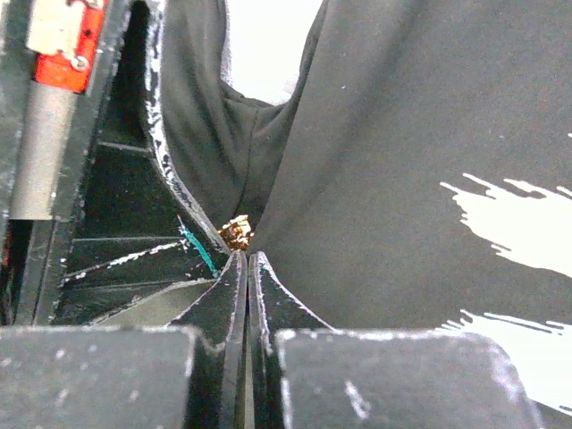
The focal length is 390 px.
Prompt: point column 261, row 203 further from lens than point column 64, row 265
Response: Yes

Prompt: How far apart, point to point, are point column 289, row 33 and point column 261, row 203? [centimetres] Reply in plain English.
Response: Just about 9 cm.

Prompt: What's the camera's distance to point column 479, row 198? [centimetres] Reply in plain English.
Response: Point column 479, row 198 sits about 18 cm away.

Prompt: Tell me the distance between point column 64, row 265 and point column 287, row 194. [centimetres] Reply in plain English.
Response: 11 cm or so.

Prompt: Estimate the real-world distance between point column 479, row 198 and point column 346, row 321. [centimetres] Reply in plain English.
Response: It comes to 8 cm.

